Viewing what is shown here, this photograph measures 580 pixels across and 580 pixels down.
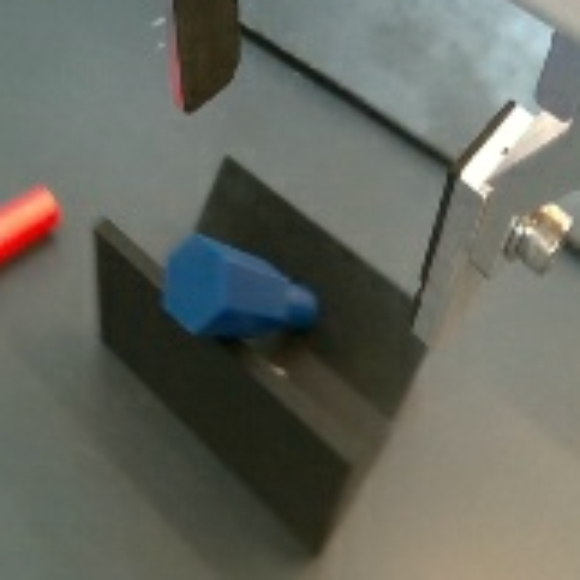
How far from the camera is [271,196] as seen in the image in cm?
26.9

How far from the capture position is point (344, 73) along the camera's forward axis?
1.332 feet

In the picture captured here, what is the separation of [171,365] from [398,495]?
0.101 meters

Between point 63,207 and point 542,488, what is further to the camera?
point 63,207

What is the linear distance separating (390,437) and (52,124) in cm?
23.8

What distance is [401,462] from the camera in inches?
9.56

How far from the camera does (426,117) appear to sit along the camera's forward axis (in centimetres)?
38.5

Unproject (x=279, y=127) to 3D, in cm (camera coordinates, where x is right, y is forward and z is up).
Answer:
(-0.7, 37.5, 8.1)

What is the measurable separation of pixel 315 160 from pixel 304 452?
199 mm

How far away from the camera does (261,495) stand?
0.715 feet

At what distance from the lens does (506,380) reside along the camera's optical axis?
282mm

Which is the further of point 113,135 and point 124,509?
point 113,135

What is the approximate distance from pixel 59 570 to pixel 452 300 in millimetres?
151

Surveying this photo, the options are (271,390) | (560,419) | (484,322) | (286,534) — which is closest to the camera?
(271,390)

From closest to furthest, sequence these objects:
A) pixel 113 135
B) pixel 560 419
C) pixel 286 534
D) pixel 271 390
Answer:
pixel 271 390, pixel 286 534, pixel 560 419, pixel 113 135

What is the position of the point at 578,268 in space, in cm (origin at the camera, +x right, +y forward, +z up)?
(17.6, 34.8, 1.0)

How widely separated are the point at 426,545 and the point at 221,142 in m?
0.217

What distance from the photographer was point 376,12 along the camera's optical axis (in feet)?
1.325

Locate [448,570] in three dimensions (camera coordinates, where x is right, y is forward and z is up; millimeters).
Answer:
(61, 218, -82)

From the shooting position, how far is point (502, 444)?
0.848ft

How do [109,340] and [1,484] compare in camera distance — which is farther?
[109,340]

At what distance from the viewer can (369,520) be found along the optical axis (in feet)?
0.735

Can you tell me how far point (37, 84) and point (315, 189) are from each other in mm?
183
